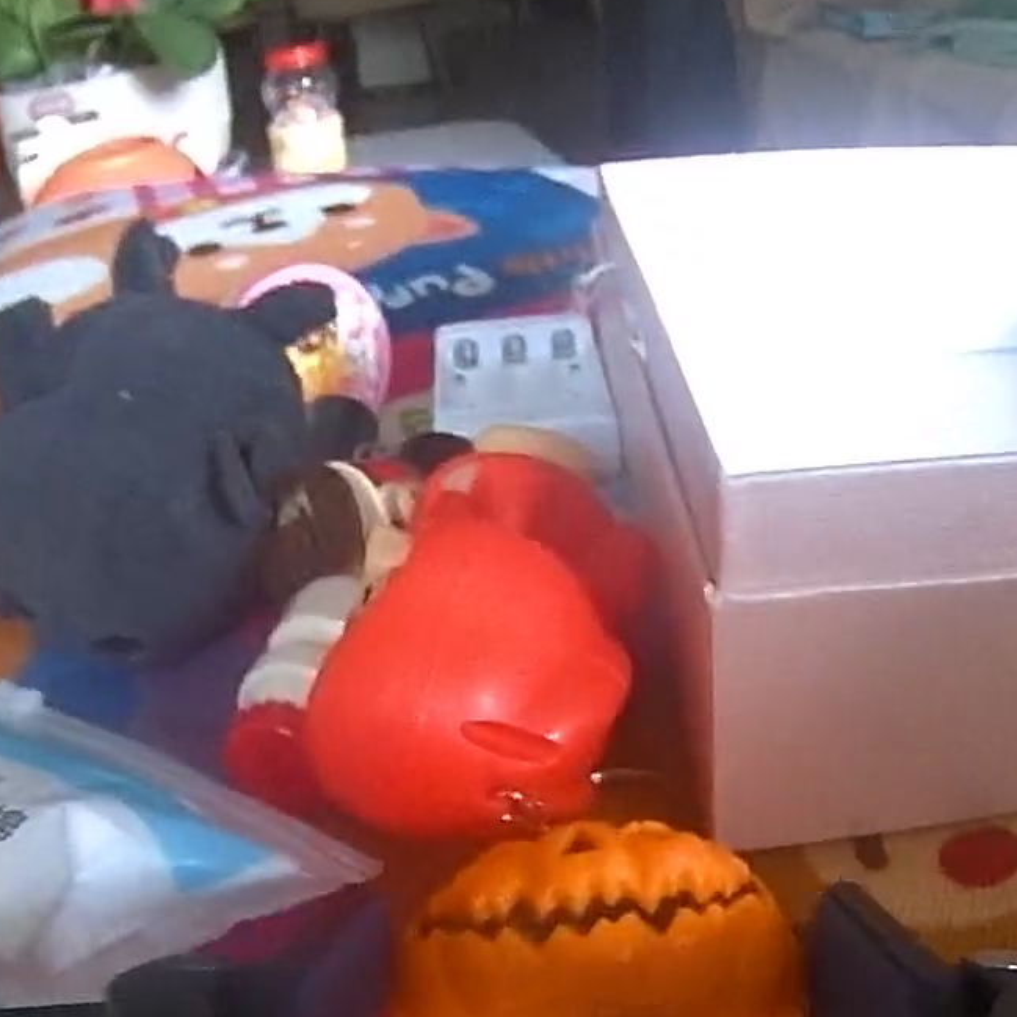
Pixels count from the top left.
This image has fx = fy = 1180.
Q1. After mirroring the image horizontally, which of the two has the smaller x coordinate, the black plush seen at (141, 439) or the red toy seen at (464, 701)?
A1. the red toy

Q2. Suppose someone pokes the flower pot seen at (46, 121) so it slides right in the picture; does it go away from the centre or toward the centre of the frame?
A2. toward the centre

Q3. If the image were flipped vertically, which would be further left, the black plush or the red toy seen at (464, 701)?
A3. the black plush

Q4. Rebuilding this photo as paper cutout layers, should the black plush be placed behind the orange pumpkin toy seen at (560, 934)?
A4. yes

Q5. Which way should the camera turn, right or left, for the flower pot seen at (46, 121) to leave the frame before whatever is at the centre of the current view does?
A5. right

